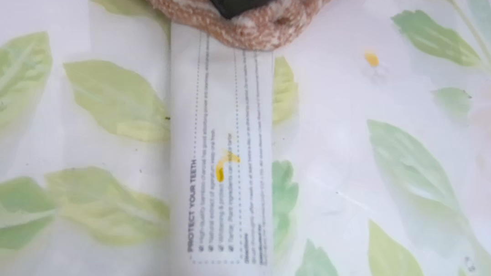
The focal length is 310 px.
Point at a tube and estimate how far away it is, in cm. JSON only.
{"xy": [222, 77], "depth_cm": 12.3}
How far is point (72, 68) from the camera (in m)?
0.118
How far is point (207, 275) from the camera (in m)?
0.091
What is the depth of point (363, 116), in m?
0.140
